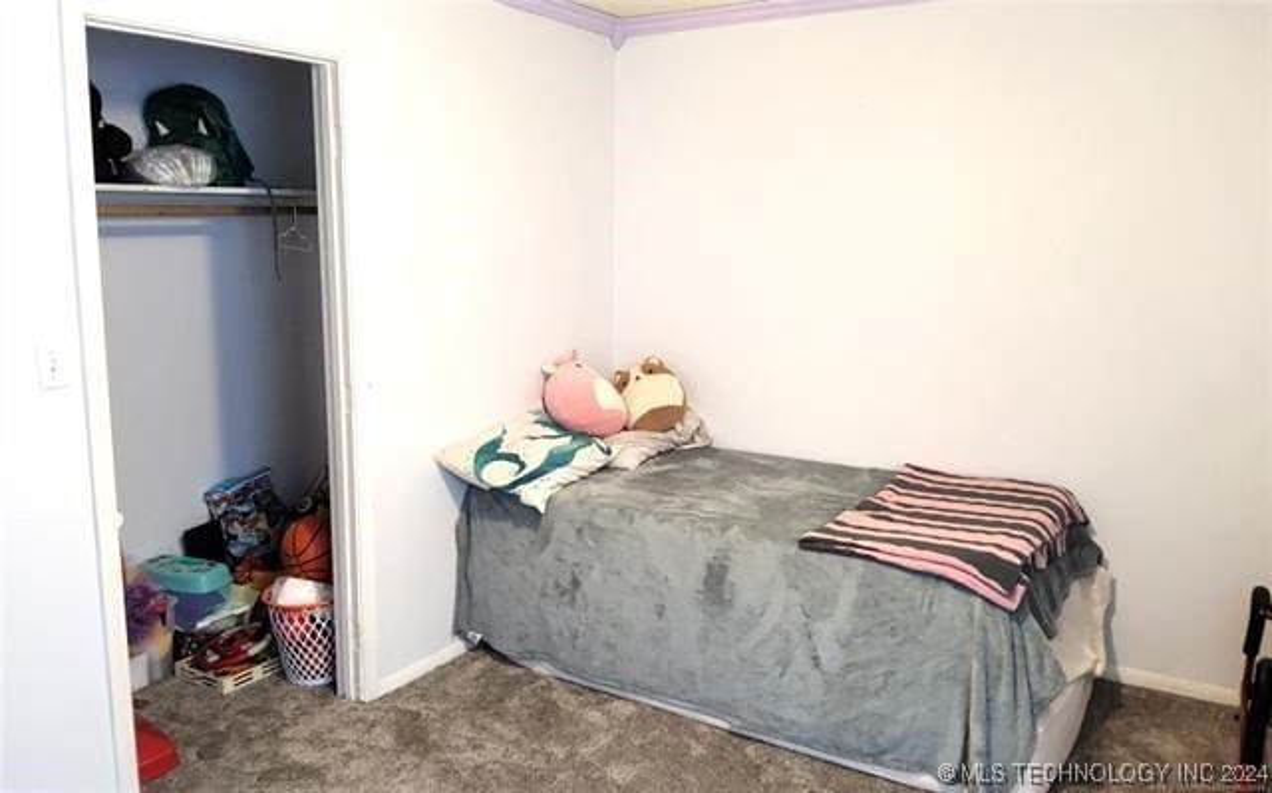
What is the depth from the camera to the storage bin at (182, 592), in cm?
330.1
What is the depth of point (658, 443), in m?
3.705
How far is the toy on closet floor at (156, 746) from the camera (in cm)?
272.5
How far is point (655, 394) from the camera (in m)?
3.812
